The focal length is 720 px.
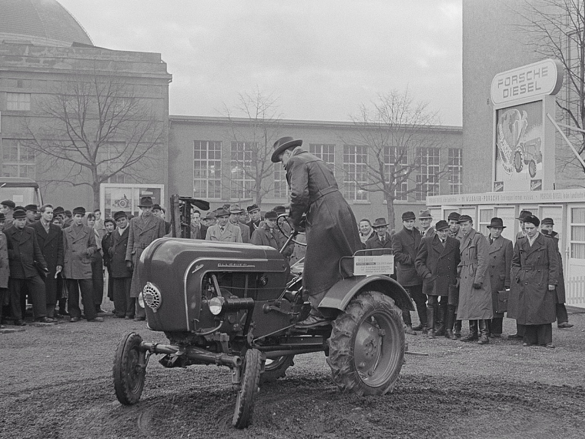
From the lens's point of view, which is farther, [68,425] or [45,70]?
[45,70]

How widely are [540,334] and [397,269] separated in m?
2.56

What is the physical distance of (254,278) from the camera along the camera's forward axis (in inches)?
233

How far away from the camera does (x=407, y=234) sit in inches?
459

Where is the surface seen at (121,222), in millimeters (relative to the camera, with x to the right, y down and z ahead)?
(-3025, 53, 12852)

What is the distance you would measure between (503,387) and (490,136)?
2554cm

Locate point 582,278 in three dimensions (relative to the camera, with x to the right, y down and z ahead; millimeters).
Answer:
(5861, 1187, 14627)

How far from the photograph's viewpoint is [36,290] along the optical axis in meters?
11.7

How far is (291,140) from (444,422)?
8.80ft

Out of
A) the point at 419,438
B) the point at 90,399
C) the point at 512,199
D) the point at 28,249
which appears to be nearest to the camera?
the point at 419,438

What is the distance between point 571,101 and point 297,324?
62.2 ft

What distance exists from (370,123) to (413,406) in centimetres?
3421

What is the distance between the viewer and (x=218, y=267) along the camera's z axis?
556 centimetres

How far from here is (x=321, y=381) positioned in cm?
697

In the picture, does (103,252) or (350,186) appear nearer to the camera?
(103,252)

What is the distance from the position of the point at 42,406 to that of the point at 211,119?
3620 centimetres

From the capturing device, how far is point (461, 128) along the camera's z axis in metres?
42.4

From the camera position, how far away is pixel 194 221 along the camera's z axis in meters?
13.8

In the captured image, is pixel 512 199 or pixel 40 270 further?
pixel 512 199

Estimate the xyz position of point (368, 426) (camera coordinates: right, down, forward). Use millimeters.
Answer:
(564, 1540, 5406)

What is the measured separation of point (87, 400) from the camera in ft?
20.3

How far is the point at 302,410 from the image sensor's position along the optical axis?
228 inches

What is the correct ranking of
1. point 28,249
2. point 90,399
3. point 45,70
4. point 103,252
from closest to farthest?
point 90,399 → point 28,249 → point 103,252 → point 45,70
